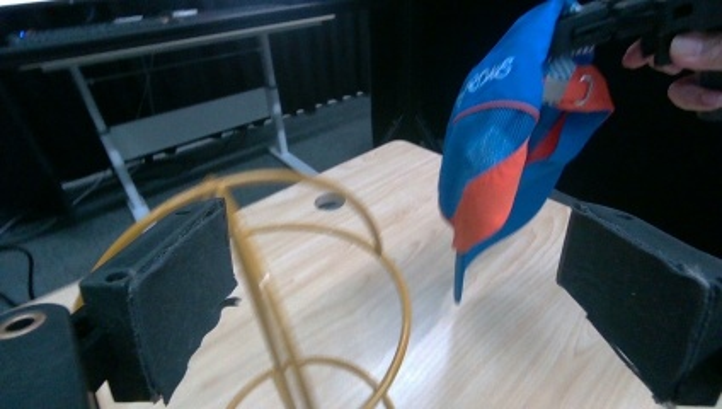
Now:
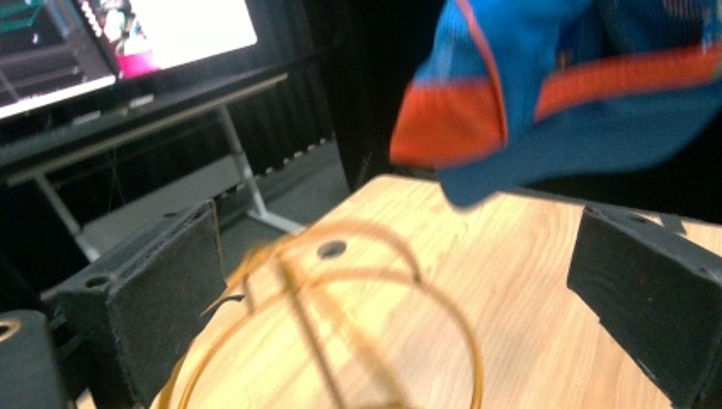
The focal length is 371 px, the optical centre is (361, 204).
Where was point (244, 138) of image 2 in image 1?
[280, 74]
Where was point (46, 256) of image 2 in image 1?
[74, 147]
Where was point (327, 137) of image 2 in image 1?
[365, 90]
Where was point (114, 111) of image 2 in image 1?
[156, 18]
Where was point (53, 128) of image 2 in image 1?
[94, 22]
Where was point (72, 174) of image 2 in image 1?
[107, 73]
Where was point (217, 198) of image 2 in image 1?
[243, 128]
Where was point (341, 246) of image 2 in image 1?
[340, 200]
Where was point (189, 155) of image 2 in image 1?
[223, 79]
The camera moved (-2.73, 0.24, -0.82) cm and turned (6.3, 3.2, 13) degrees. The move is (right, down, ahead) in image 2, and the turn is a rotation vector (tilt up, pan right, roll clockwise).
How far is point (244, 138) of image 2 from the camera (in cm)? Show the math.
Same point in image 1: (280, 74)
Lens distortion: small
Corrected for the turn = (280, 74) rotated by (-6.3, -3.2, -13) degrees = (238, 140)
Parallax in x = 238 − 244 = -6 px, too small to triangulate
Depth ≈ 234.2 cm
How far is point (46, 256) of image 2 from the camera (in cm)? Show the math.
Same point in image 1: (74, 147)
Lens distortion: small
Corrected for the turn = (74, 147) rotated by (-6.3, -3.2, -13) degrees = (39, 257)
Parallax in x = 39 − 46 = -7 px, too small to triangulate
Depth ≈ 163.0 cm
